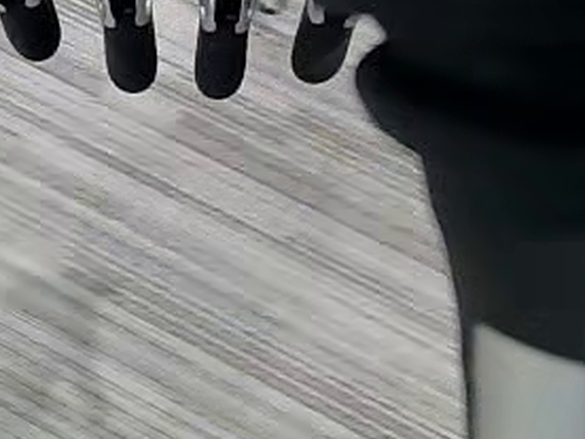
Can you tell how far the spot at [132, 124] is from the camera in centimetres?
around 61.3 centimetres
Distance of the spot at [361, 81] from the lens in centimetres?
around 8.4 centimetres
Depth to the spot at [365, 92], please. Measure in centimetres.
around 8.1 centimetres
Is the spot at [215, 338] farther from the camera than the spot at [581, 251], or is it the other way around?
the spot at [215, 338]
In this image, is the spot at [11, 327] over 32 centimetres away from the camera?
yep
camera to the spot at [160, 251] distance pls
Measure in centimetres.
around 58.7 centimetres
